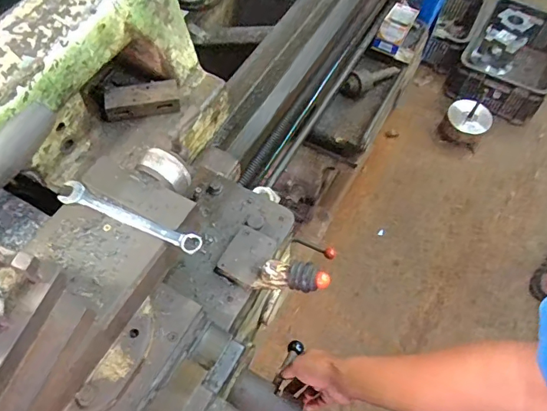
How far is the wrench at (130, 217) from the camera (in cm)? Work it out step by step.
Edges: (64, 186), (203, 243)
Real size parallel to the image plane ≈ 17.1 cm
Apparent size = √((203 − 64)² + (243 − 186)²) = 150 px
Focal length ≈ 470 px
Distance from the camera = focal length × real size ÷ apparent size = 470 × 17.1 ÷ 150 = 53.6 cm
